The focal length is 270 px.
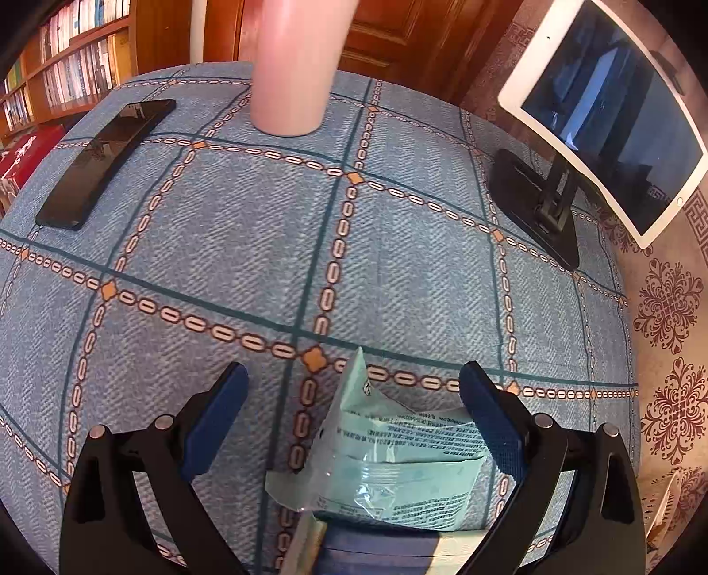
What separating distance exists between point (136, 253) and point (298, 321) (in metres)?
0.107

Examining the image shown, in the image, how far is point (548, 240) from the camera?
21.6 centimetres

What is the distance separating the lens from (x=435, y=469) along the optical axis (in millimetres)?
80

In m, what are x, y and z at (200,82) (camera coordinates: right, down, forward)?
(-0.176, -0.242, 0.210)

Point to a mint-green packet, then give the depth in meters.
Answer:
[398, 469], 0.077 meters

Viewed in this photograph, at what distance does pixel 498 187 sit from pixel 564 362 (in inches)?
6.90

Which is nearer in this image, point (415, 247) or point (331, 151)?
point (415, 247)

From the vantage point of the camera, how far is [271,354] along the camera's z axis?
12.2 centimetres

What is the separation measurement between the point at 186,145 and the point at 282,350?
0.178 metres

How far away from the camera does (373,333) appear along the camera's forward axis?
14.0 cm

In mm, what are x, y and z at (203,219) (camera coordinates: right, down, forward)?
(-89, -42, 142)

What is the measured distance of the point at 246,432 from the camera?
0.104 m

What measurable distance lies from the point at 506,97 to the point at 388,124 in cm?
12.2

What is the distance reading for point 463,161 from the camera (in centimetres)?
24.0

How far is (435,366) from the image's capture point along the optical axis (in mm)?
140

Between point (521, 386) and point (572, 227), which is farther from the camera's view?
point (572, 227)

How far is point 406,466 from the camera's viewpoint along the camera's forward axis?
0.078 meters
